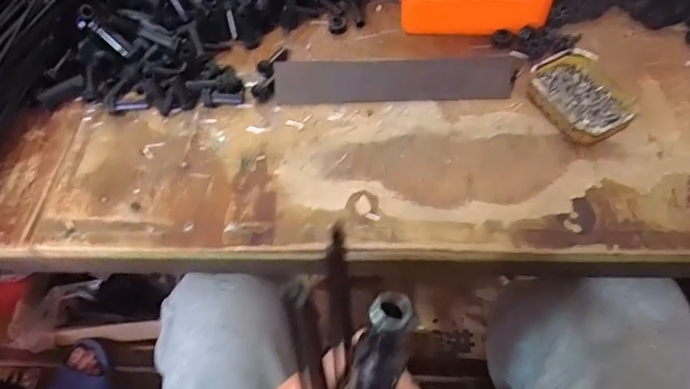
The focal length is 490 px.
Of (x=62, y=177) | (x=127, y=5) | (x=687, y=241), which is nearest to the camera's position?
(x=687, y=241)

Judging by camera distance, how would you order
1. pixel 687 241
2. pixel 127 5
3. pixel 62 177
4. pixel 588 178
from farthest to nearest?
1. pixel 127 5
2. pixel 62 177
3. pixel 588 178
4. pixel 687 241

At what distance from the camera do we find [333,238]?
392 mm

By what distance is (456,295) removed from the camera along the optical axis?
1.039 meters

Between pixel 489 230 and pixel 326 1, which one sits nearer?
pixel 489 230

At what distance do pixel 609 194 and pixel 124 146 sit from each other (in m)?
0.425

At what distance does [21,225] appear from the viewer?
0.420 m

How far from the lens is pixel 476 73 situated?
0.441 m

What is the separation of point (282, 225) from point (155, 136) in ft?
0.524

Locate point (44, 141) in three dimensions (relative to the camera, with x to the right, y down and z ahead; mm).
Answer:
(-287, -50, 464)

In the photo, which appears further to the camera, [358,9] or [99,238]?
[358,9]

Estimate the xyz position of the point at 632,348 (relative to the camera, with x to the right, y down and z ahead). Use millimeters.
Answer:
(219, 117, 370)

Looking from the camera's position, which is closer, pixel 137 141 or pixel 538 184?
pixel 538 184

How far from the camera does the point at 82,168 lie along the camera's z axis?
44.5cm

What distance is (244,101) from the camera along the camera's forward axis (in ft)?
1.539

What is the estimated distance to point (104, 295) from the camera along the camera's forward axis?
0.969 m

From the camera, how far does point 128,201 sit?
0.423 m

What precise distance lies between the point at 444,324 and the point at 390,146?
710 mm

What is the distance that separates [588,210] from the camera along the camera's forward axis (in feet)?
1.256

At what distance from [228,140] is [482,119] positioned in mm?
233

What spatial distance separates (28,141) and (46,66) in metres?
0.078

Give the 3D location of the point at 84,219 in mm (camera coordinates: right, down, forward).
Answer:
(-224, 21, 417)

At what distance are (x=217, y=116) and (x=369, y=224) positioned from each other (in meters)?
0.186
